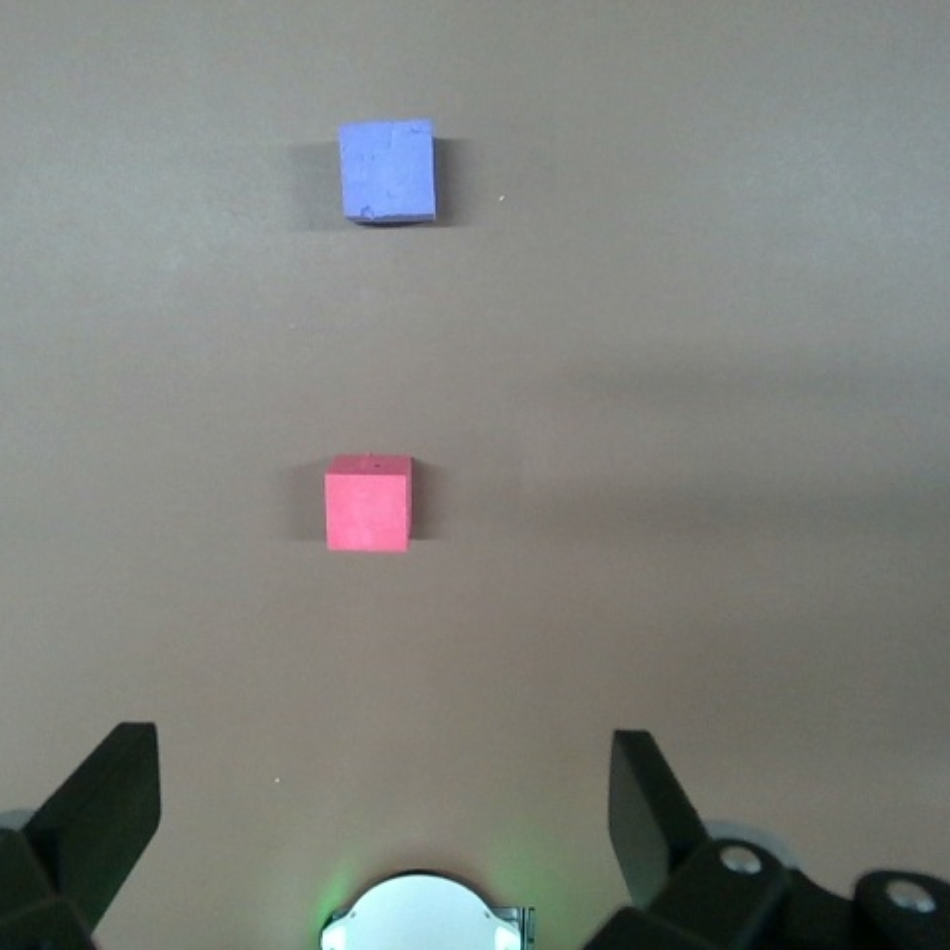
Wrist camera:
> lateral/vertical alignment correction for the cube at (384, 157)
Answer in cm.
left: 2.3 cm / up: 24.7 cm
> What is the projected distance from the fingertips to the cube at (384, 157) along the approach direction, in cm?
about 36.4 cm
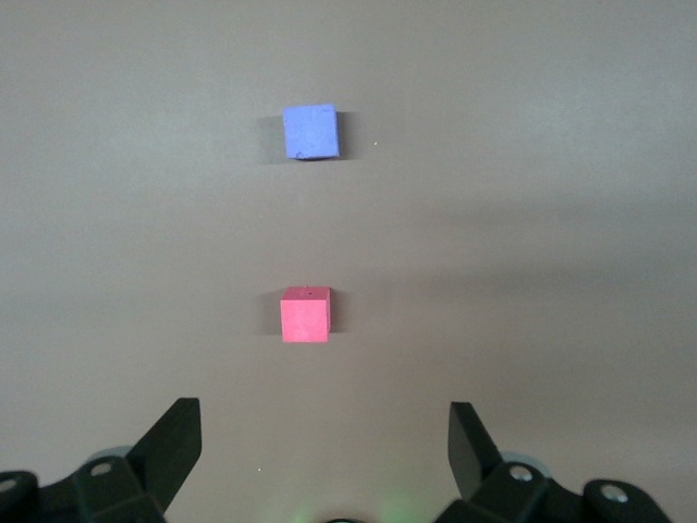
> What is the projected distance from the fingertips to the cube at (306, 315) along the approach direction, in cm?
about 38.7 cm
